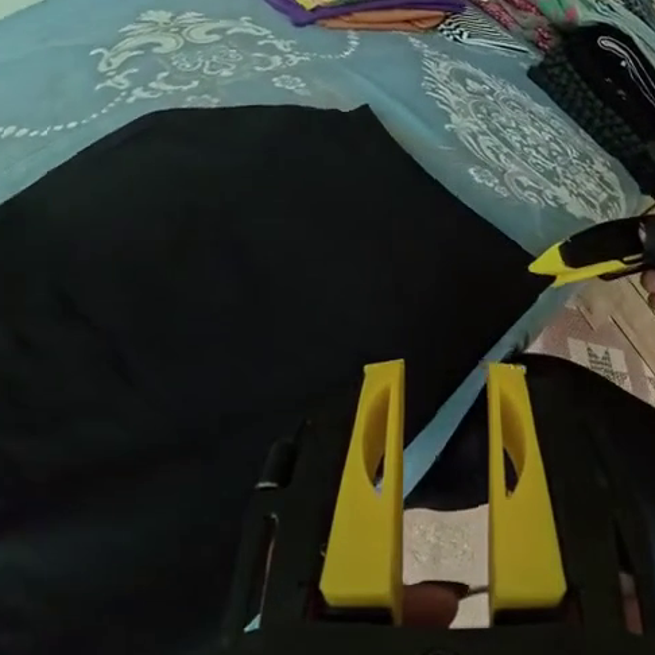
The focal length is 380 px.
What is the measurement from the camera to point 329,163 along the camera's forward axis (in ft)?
1.337

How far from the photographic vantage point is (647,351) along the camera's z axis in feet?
4.680

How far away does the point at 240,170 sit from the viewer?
37.9 centimetres

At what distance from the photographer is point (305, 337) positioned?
0.308 meters

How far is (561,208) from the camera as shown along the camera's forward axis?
511 millimetres

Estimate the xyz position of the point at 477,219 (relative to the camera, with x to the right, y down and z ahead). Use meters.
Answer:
(0.172, -0.135, 0.421)

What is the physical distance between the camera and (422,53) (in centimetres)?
68.1

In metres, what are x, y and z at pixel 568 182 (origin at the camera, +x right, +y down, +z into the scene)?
(0.410, -0.279, 0.564)

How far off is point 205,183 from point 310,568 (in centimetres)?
37.2

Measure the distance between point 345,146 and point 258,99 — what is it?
0.515 ft

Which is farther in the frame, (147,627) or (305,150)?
(305,150)

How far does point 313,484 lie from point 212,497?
17.8cm

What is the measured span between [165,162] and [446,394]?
1.177 feet

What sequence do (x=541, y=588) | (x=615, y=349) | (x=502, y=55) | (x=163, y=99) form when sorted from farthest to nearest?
(x=615, y=349) → (x=502, y=55) → (x=163, y=99) → (x=541, y=588)

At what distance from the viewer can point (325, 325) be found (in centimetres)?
31.6

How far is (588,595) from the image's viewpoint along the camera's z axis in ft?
0.144

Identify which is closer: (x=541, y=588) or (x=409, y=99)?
(x=541, y=588)

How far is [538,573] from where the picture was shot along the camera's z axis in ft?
0.168

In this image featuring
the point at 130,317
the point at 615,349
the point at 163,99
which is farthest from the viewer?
the point at 615,349

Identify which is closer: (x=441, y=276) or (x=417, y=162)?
(x=441, y=276)

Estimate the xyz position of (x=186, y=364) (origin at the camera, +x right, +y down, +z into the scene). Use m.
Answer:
(-0.106, 0.024, 0.278)

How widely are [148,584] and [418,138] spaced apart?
1.884 ft

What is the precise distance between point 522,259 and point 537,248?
0.194ft
